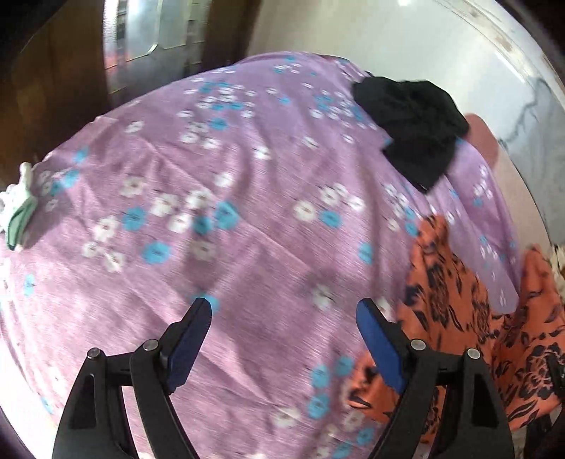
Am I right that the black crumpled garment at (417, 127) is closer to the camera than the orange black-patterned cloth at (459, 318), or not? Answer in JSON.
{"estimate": false}
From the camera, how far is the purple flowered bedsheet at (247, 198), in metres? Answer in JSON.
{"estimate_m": 0.21}
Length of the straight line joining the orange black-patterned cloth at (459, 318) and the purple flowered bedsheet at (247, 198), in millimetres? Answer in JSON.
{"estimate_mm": 312}
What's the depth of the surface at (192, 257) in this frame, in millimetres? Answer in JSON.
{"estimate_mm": 168}
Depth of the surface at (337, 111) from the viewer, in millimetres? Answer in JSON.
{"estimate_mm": 356}
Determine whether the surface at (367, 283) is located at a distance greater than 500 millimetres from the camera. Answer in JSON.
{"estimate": false}
